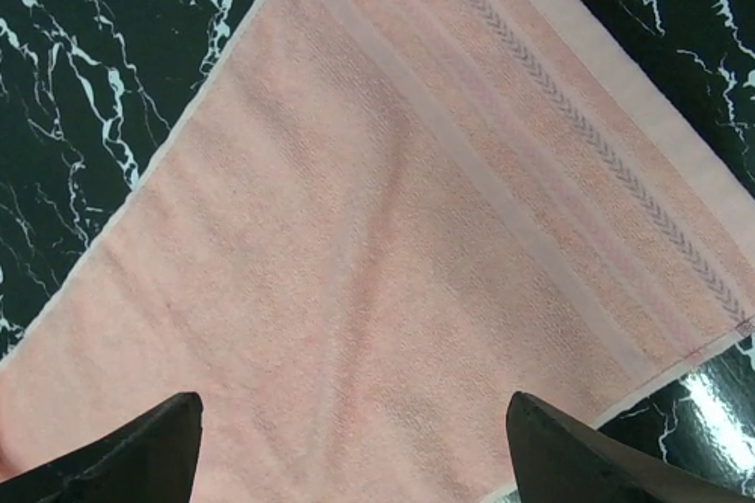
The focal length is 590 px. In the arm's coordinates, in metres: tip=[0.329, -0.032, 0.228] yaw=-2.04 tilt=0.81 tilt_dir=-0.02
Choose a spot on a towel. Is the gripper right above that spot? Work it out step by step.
Towel: at (425, 204)
Where the gripper would land: (512, 307)
Gap right in the image ≈ -0.052 m
Gap up in the image ≈ 0.060 m
Image right, in the arm's axes = (cos(yaw), sin(yaw)) = (cos(-2.04), sin(-2.04)) = (-0.452, -0.892)
Image up, in the arm's axes = (-sin(yaw), cos(yaw)) = (0.892, -0.452)
Move = gap right × image right + gap up × image up = -0.052 × (-0.452, -0.892) + 0.060 × (0.892, -0.452) = (0.077, 0.019) m
New position = tip + move = (0.329, -0.032) + (0.077, 0.019) = (0.406, -0.013) m
Distance to move = √(0.077² + 0.019²) = 0.079 m
Lined up (within 0.02 m)? 0.079 ≥ 0.02, so no
